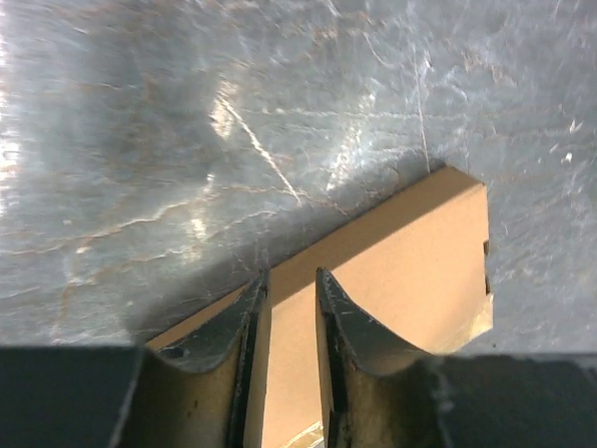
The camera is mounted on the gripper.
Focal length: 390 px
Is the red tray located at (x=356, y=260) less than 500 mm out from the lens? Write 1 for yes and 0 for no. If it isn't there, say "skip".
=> skip
Work out whether the spot at (x=97, y=101) or the box located at (x=412, y=259) is the more distant one. If it isn't there, say "skip".
=> box located at (x=412, y=259)
What's the depth of the spot at (x=4, y=340) in this frame? In millimetres, please. Just the number.
=> 170
Let me check the distance from the spot at (x=407, y=86) to the spot at (x=548, y=31). In millimetres, please. Just the number.
=> 93
